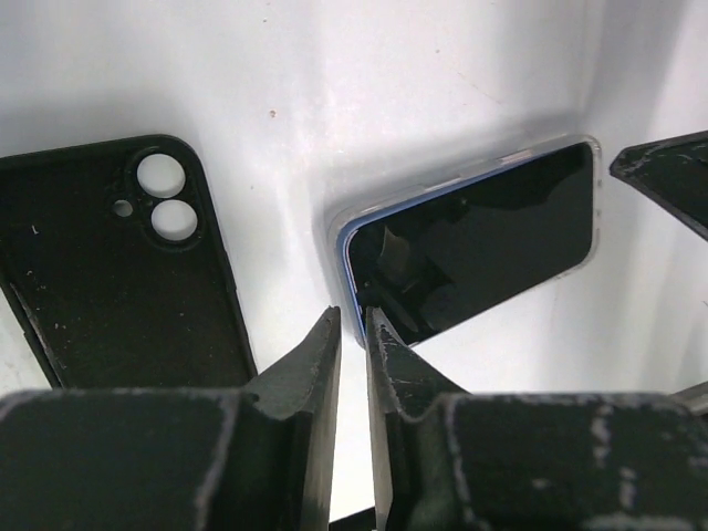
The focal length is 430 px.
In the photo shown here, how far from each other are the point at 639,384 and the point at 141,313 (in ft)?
1.123

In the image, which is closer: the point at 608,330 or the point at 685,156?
the point at 685,156

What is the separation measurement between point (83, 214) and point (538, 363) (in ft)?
0.841

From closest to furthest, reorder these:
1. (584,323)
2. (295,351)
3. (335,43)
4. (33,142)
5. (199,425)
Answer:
(199,425), (295,351), (33,142), (335,43), (584,323)

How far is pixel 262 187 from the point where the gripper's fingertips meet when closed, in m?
0.067

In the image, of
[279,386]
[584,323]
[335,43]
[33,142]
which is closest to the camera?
[279,386]

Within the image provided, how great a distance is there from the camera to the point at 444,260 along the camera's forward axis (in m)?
0.211

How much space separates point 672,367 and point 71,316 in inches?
15.50

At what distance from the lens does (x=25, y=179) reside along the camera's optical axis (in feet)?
0.478

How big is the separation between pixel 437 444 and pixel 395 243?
160 mm

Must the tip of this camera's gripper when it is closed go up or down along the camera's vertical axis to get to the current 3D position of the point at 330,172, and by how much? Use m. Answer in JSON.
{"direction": "up", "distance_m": 0.057}

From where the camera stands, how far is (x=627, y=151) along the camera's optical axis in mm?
198

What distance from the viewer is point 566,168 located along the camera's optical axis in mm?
216

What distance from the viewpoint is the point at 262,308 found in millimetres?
194

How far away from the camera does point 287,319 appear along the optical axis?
7.86 inches

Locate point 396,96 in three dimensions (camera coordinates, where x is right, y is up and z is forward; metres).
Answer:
(0.018, 0.072, 0.183)

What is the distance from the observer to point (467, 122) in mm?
198

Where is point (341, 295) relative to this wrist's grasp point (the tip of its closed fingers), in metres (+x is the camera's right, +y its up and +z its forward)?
(-0.004, 0.003, 0.056)

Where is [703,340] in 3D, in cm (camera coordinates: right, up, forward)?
(27.1, -5.8, 32.8)

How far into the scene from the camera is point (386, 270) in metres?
0.201

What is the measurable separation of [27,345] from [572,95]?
0.267 meters

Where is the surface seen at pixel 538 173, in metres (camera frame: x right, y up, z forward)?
(0.091, 0.046, 0.212)

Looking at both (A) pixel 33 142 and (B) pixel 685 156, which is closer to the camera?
(A) pixel 33 142

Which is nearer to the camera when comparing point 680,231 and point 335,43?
point 335,43

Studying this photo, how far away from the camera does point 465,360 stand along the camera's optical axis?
247 mm

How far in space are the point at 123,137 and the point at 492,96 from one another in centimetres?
15.7

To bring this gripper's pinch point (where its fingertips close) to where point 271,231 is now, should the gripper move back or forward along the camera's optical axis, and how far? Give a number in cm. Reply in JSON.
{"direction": "forward", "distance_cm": 3.4}
